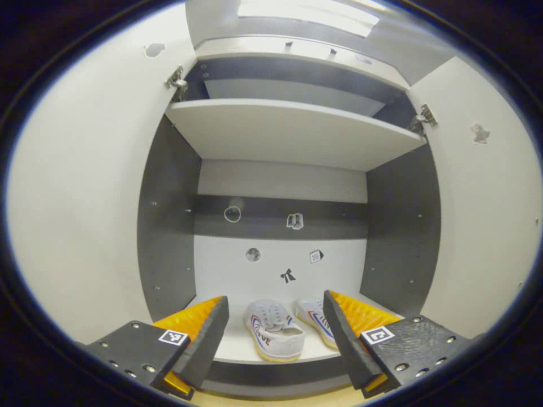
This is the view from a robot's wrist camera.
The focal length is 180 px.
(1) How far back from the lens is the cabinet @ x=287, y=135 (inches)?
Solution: 13.0
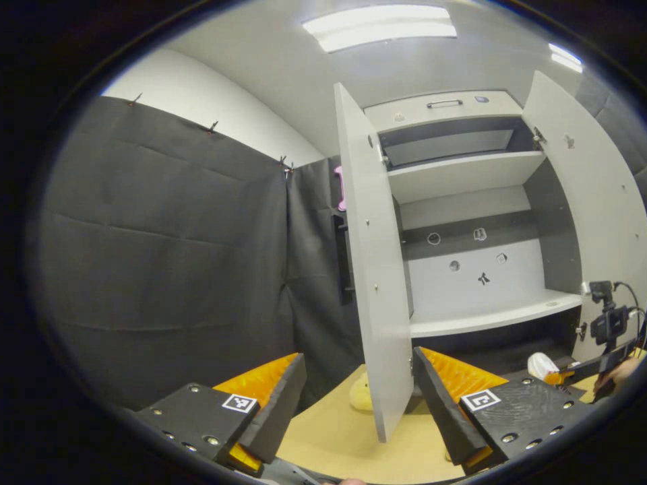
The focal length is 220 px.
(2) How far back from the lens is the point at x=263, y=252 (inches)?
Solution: 44.6
